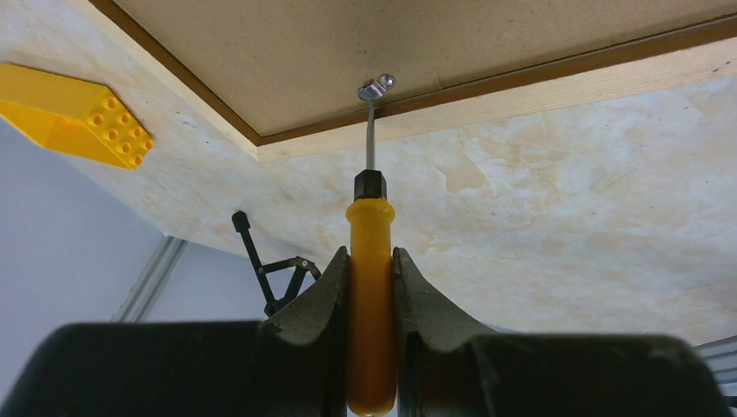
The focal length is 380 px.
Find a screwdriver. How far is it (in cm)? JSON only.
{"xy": [369, 215], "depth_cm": 13.9}
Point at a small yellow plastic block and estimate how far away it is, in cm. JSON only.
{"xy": [65, 110], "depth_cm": 25.4}
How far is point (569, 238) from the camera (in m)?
0.258
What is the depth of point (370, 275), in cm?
12.3
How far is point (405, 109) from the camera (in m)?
0.173
